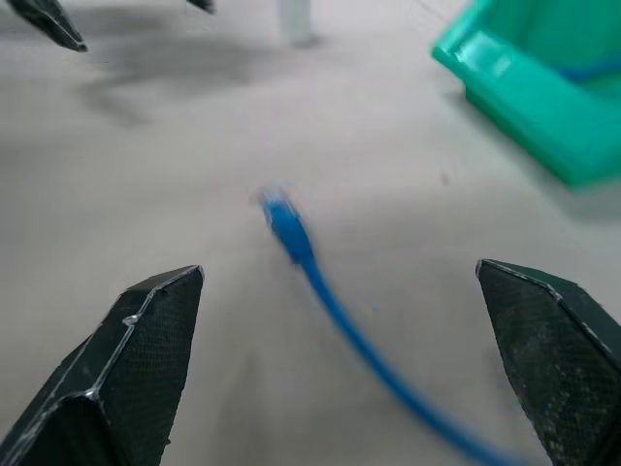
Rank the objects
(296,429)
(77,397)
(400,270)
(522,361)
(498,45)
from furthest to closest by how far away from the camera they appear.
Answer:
1. (498,45)
2. (400,270)
3. (296,429)
4. (522,361)
5. (77,397)

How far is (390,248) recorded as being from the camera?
0.148 meters

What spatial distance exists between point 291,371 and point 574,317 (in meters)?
0.076

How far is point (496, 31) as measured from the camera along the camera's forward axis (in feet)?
0.687

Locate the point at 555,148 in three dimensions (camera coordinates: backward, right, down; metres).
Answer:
(-0.173, 0.115, -0.039)

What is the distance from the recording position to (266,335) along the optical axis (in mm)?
122

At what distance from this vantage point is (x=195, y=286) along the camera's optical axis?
0.096 metres

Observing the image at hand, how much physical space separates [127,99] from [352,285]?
0.564ft

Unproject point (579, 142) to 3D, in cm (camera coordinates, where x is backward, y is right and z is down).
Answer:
(-16.4, 11.9, -3.9)

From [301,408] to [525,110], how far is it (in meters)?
0.173

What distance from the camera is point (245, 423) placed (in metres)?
0.102

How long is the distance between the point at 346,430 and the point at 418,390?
24mm

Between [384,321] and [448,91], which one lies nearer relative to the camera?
[384,321]

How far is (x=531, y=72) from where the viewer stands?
182 millimetres

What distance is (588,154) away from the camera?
0.161 meters

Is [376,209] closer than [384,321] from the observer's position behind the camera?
No

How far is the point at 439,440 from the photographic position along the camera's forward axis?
101 millimetres

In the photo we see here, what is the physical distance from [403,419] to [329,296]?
0.045 metres

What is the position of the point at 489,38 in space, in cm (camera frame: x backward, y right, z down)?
(-19.9, 9.7, -10.2)

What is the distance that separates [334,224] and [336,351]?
0.055 m

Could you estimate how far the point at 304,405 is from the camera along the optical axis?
108 mm

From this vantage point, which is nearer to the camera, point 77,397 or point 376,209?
point 77,397

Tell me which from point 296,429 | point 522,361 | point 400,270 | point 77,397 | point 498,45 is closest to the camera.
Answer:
point 77,397
